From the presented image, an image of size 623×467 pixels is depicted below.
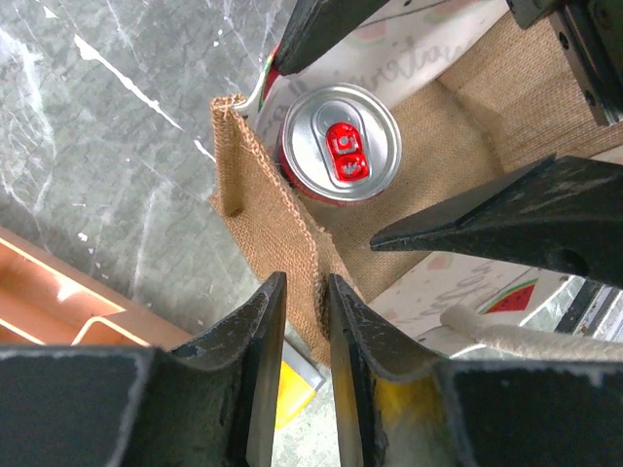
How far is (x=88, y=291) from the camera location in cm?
21.4

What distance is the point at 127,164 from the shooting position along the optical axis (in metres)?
0.267

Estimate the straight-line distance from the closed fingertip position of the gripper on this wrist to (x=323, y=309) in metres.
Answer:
0.011

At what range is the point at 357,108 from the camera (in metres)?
0.160

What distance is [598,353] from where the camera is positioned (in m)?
0.111

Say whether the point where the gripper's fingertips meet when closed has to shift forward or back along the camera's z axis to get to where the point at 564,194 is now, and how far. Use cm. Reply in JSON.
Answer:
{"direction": "back", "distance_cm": 6.1}

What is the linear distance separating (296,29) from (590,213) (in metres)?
0.100

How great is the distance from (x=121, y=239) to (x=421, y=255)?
8.68 inches

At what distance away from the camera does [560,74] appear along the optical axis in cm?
20.9

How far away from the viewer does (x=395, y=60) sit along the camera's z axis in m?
0.216

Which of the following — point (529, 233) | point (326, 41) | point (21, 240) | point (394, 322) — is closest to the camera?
point (529, 233)

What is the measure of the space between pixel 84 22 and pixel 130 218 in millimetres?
150

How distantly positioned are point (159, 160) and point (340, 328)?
0.694 feet

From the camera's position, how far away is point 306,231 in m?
0.142

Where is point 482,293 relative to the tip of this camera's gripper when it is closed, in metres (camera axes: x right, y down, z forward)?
(0.083, 0.009, 0.036)

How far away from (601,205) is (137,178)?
0.265m

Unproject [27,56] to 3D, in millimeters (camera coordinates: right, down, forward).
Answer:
(-198, -125, 264)

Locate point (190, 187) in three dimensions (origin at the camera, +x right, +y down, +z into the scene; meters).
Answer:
(-0.086, -0.035, 0.274)

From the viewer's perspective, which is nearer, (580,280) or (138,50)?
(138,50)

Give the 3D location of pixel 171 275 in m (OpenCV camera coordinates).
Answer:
(-0.096, 0.028, 0.263)

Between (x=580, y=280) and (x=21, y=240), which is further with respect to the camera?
(x=580, y=280)

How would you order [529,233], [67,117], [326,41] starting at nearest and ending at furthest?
[529,233] < [326,41] < [67,117]

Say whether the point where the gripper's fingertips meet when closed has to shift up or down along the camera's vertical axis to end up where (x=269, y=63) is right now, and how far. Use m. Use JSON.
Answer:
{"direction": "up", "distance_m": 0.081}

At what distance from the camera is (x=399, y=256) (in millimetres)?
295

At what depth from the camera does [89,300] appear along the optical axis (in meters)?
0.239

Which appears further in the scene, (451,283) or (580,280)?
(580,280)

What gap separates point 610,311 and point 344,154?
321 mm
